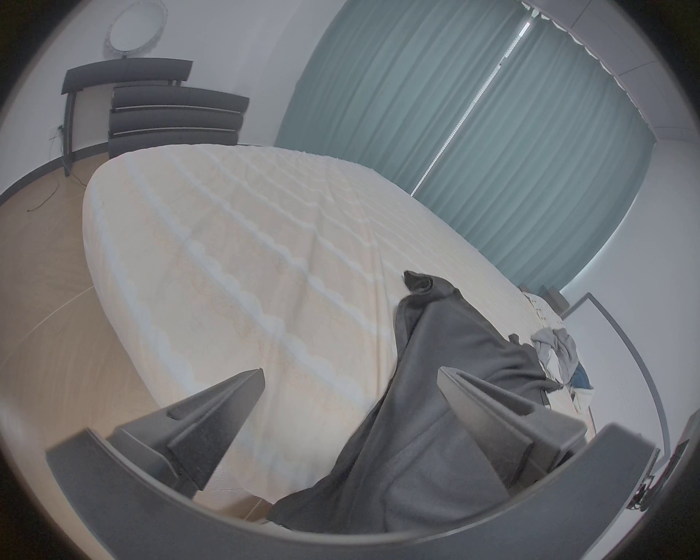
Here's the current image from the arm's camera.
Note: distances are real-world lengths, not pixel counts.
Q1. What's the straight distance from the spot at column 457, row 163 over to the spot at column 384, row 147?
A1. ~0.63 meters

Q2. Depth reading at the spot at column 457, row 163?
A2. ~1.24 meters

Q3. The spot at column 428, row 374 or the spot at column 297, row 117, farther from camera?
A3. The spot at column 297, row 117

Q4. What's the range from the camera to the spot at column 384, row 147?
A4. ~1.42 meters

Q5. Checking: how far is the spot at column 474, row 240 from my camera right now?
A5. ~1.44 meters

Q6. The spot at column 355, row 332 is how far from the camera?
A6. ~0.19 meters

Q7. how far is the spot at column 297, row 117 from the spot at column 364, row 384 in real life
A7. ~2.35 meters

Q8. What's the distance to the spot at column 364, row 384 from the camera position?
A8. ~0.15 meters

